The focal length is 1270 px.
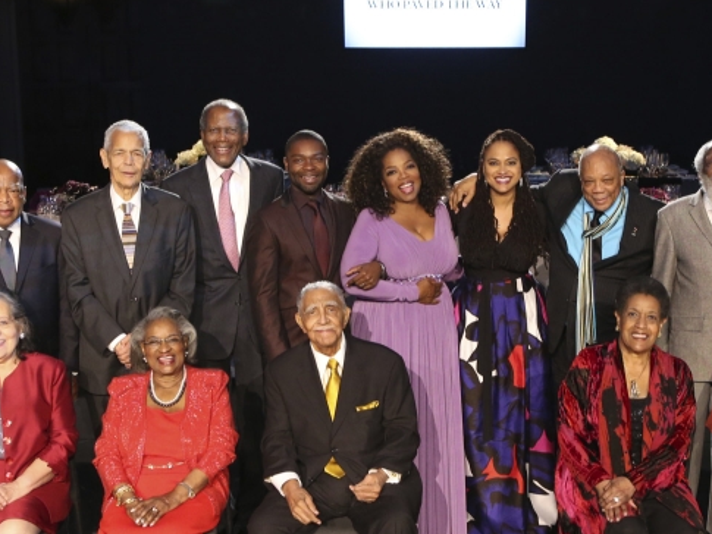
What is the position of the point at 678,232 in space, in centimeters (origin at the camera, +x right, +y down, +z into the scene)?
(122, -13, 477)

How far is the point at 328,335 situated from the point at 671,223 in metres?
1.45

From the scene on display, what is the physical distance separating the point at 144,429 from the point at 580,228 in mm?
1793

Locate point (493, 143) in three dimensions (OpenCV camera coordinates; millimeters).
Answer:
(511, -458, 4692)

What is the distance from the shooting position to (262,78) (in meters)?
13.4

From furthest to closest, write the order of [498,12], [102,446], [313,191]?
[498,12], [313,191], [102,446]

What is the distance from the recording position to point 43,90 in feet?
47.8

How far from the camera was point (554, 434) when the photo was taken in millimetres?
4949

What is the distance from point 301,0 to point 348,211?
843cm

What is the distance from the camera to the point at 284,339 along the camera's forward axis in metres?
5.01

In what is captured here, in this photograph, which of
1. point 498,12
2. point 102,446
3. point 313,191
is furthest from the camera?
point 498,12

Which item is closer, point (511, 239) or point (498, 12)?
point (511, 239)

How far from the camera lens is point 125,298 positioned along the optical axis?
16.6 ft

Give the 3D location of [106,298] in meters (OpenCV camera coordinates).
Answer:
(-0.99, 0.13, 5.06)

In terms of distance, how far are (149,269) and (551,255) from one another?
158cm

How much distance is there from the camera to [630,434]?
4227mm

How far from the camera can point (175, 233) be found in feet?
16.8

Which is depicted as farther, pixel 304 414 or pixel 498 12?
pixel 498 12

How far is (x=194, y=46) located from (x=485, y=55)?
3.04 m

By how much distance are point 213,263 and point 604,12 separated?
8.63 m

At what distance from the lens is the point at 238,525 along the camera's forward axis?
173 inches

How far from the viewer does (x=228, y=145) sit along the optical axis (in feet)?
17.7
